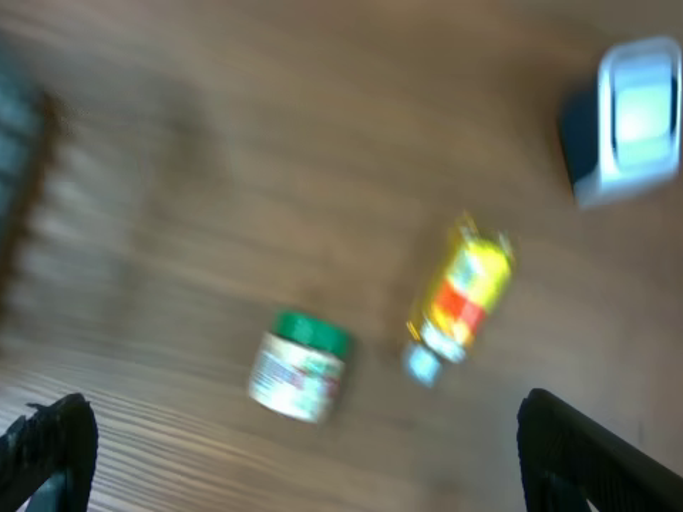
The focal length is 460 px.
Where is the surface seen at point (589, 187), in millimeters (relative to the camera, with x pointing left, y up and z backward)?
(-249, 69, -474)

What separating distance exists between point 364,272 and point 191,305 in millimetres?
172

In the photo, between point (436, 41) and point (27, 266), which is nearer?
point (27, 266)

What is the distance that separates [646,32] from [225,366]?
22.90 inches

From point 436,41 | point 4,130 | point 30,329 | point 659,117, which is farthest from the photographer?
point 436,41

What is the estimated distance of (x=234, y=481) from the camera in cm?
42.5

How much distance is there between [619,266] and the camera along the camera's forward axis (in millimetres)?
512

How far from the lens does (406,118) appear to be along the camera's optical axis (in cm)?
48.8

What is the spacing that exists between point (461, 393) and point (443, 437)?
4.7 centimetres

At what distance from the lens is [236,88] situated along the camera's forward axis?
46.1cm

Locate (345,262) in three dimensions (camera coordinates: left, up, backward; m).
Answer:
(-0.003, -0.006, -0.462)

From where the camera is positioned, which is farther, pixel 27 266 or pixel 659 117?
pixel 659 117

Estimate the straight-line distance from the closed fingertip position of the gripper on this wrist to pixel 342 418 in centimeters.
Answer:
37.4

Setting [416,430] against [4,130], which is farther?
[416,430]

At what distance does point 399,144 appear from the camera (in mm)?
484

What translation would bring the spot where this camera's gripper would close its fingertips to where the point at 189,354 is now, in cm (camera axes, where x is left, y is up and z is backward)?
(13.8, -6.0, -33.4)

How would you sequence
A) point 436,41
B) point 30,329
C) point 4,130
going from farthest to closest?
point 436,41 → point 30,329 → point 4,130

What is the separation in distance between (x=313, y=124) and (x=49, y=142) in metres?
0.257

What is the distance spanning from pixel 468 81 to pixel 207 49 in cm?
27.7

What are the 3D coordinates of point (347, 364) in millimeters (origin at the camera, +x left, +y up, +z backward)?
(-6, -107, -453)

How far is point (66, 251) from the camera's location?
16.50 inches

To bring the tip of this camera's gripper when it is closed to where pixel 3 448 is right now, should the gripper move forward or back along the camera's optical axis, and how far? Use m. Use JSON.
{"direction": "back", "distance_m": 0.030}

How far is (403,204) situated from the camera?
0.478 m

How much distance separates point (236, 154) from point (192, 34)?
0.432ft

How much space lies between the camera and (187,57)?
0.455 m

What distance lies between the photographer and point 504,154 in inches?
19.78

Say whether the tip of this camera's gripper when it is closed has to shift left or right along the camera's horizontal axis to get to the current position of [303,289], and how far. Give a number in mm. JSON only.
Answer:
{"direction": "left", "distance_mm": 32}
